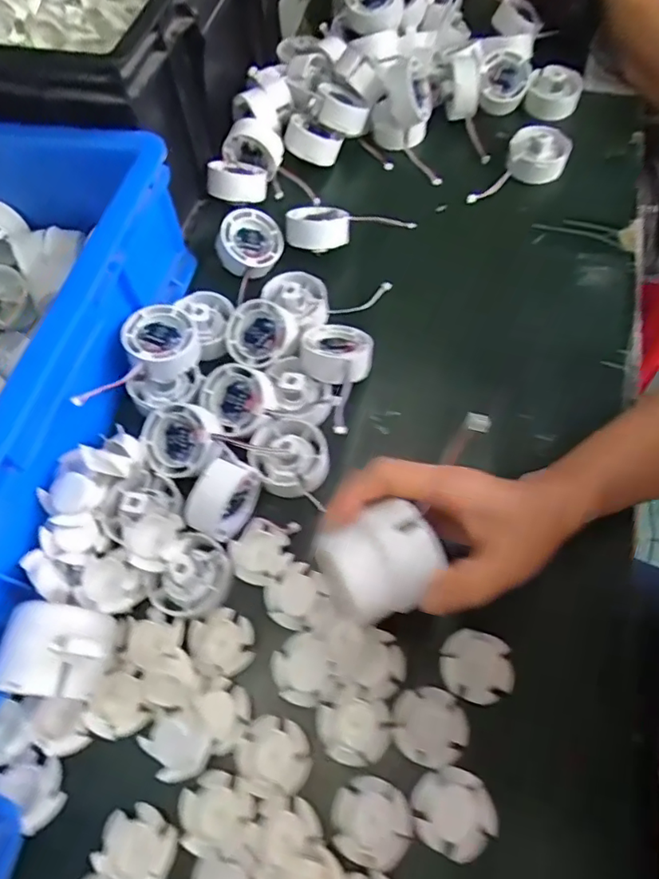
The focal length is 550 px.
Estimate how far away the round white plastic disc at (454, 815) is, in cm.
30.1
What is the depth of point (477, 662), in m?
0.332
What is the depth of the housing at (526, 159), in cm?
53.8
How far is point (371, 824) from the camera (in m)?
0.299
